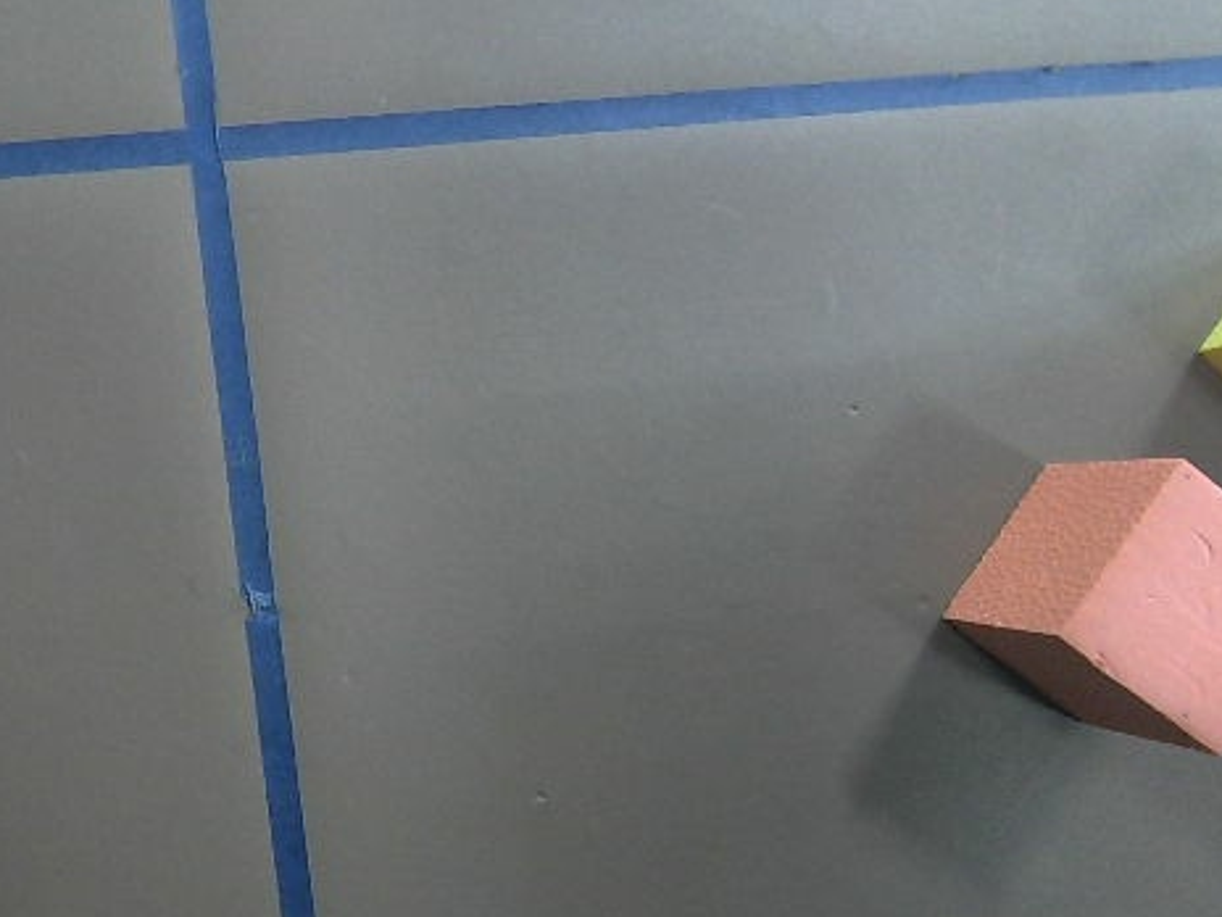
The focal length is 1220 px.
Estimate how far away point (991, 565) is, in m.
0.38
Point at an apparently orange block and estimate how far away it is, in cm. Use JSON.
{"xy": [1125, 586], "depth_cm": 33.2}
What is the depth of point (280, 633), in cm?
36.3
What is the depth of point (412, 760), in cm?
36.9
